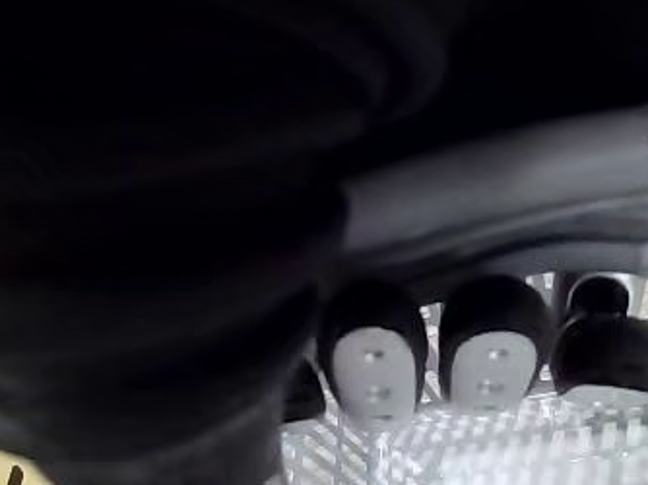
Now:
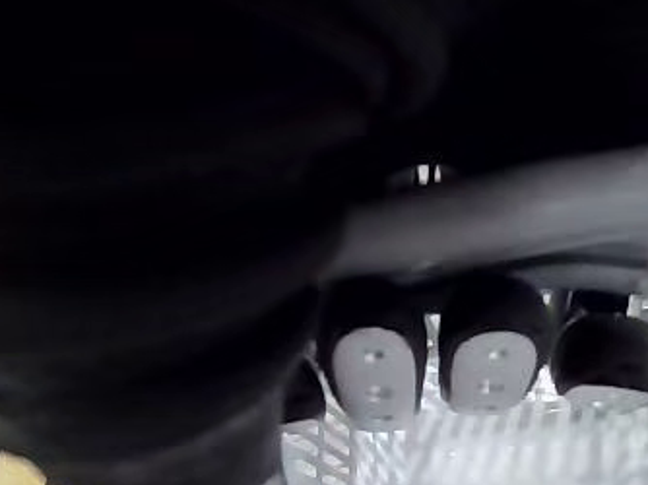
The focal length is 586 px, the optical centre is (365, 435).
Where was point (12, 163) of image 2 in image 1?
on the gripper
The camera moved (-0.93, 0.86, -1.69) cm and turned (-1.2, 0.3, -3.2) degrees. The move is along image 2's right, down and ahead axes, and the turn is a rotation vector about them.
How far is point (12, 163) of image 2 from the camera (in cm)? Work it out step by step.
Match in image 1: it moves with the camera, so can't triangulate
Depth ≈ 4.6 cm
